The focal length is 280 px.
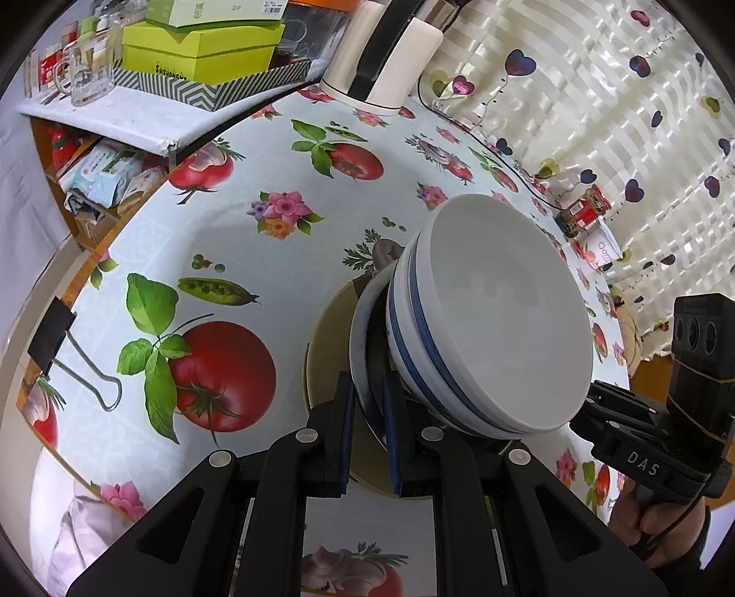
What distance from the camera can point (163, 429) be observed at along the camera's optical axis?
118 mm

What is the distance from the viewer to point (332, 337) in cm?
14.6

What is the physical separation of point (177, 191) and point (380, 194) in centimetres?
19.1

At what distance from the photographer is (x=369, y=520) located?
0.14 meters

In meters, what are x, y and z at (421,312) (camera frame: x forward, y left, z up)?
(0.093, -0.018, -0.001)

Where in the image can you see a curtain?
(619, 92)

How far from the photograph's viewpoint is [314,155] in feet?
0.84

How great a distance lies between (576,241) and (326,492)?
715 mm

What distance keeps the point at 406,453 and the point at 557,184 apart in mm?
731

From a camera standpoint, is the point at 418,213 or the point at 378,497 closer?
the point at 378,497

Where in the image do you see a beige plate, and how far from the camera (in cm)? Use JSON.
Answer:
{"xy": [326, 348], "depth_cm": 14.3}

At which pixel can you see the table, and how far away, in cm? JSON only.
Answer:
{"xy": [285, 275], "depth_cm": 18.9}

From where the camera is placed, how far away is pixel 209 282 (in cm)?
16.5

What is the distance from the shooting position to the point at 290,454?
69 mm

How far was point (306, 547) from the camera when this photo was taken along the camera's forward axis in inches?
4.62

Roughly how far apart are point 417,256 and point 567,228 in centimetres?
58.5

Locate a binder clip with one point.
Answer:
(69, 348)

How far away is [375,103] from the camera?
0.34 m

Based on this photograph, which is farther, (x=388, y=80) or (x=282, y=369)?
(x=388, y=80)

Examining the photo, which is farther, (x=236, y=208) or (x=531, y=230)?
(x=236, y=208)

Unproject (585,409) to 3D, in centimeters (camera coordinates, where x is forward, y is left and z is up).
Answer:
(10.6, -11.4, -5.2)
